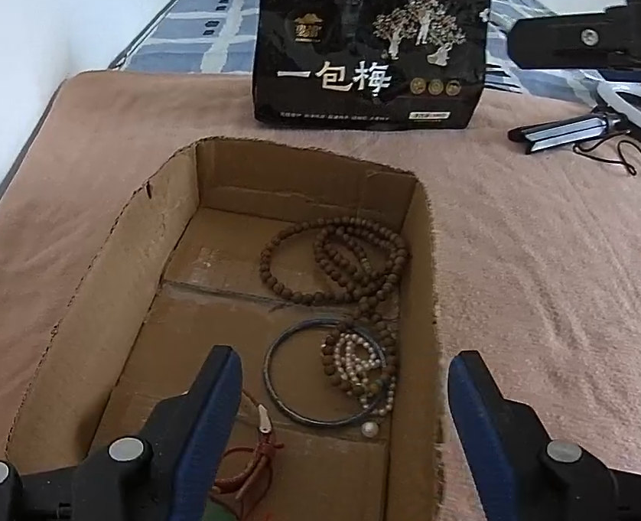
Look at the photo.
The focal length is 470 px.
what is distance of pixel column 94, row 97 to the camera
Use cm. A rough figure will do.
about 45 centimetres
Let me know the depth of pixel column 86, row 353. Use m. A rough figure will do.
about 0.21 metres
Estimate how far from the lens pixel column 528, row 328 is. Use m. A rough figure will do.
about 0.30 metres
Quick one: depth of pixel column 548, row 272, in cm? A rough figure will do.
about 33 centimetres
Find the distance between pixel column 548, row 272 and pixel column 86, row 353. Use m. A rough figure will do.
about 0.32 metres
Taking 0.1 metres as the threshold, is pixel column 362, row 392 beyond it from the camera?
yes
